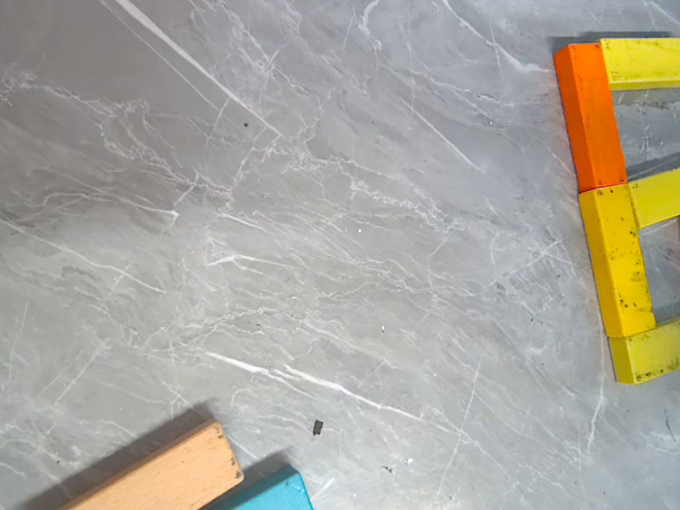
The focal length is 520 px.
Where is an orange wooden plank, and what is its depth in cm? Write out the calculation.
Position in the image: (577, 61)
Opposite edges: (575, 44), (604, 187)
Apparent size = sqrt((604 - 575)^2 + (187 - 44)^2) = 146 px
True size ≈ 8.9 cm
Depth = focal length * true size / apparent size = 520 * 8.9 / 146 = 31.7 cm
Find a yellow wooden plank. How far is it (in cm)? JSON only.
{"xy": [654, 352], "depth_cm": 33.4}
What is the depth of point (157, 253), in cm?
25.1
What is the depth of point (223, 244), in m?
0.262
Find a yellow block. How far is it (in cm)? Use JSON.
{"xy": [613, 240], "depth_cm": 33.1}
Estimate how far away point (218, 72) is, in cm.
26.9
